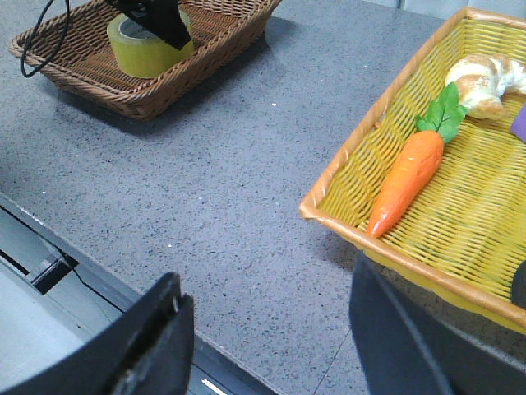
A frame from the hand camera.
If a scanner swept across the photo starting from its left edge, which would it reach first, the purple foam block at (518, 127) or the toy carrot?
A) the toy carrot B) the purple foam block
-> A
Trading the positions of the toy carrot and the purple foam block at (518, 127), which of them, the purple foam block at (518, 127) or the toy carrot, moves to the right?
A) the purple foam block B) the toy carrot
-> B
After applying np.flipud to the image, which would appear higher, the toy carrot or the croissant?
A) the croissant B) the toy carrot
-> B
